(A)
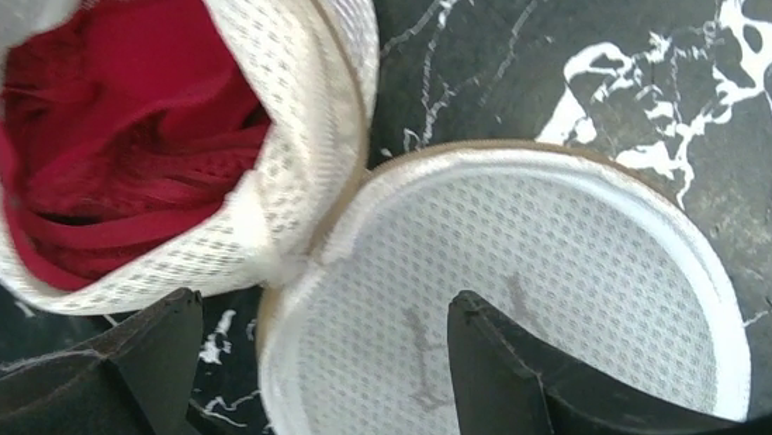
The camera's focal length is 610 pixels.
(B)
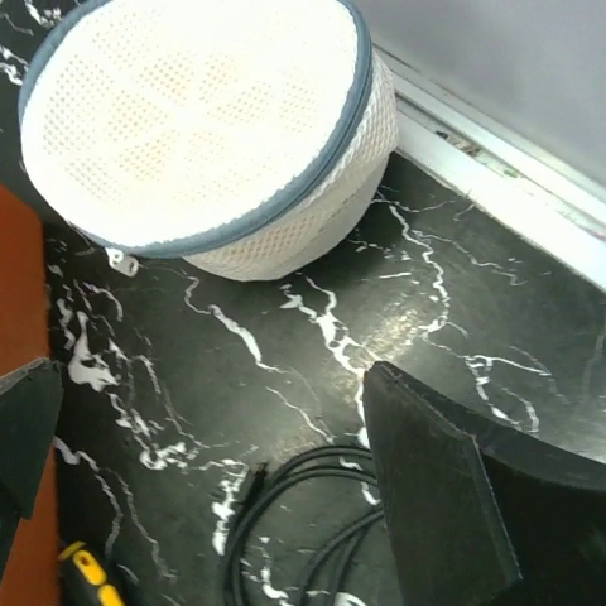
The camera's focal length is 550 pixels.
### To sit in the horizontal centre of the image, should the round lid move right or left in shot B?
Right

